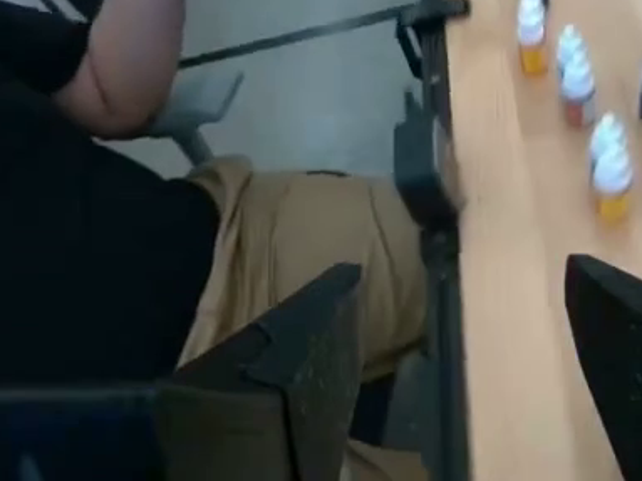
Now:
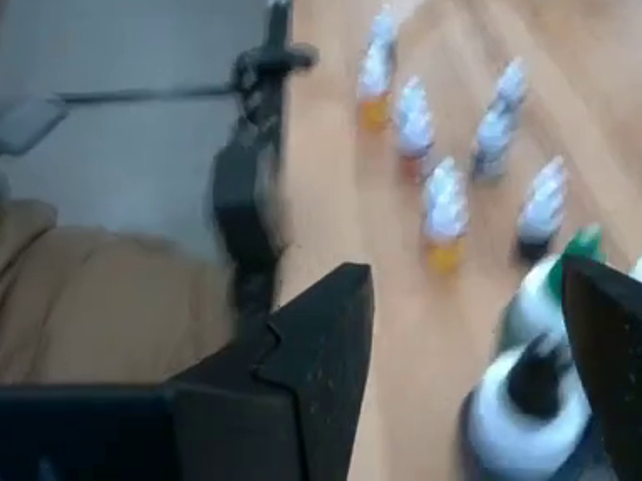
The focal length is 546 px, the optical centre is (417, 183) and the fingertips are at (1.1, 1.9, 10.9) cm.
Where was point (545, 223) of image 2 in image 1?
out of view
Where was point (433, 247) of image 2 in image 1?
[599, 200]
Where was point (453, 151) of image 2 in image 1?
[618, 92]
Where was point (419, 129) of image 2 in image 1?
[579, 79]
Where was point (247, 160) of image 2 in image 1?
[422, 136]
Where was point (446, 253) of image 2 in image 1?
[612, 206]
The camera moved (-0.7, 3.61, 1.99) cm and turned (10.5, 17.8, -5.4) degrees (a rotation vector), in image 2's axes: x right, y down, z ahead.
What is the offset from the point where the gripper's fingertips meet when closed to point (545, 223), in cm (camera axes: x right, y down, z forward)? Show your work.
Same point in image 1: out of view, so can't triangulate
Estimated depth: about 27.2 cm
Right of the camera = (x - centre x) * depth / focal length = (545 - 417) * 27.2 / 546 = 6.4 cm
Down from the camera = (y - centre y) * depth / focal length = (223 - 183) * 27.2 / 546 = 2.0 cm
Offset = (right, down, depth) - fingertips = (6.4, 2.0, 27.2) - (1.1, 1.9, 10.9) = (5.3, 0.1, 16.3) cm
Between the fingers? no
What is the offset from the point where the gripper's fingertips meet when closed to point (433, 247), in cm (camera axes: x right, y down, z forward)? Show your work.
Same point in image 1: (599, 200)
Lens distortion: small
Without the rotation = (599, 200) rotated by (-10.5, -17.8, 5.4) degrees = (418, 308)
Parallax in y = 308 - 247 = 61 px
Pixels from centre = 308 - 183 = 125 px
Depth = (focal length * move down - pixels from centre * move ahead) / parallax = (546 * 3.61 - 125 * 1.99) / 61 = (1971.06 - 248.75) / 61 = 1722.31 / 61 = 28.2 cm
Right of the camera = (x - centre x) * depth / focal length = (433 - 417) * 28.2 / 546 = 0.8 cm
Down from the camera = (y - centre y) * depth / focal length = (247 - 183) * 28.2 / 546 = 3.3 cm
Offset = (right, down, depth) - fingertips = (0.8, 3.3, 28.2) - (1.1, 1.9, 10.9) = (-0.3, 1.4, 17.3) cm
Between the fingers? no
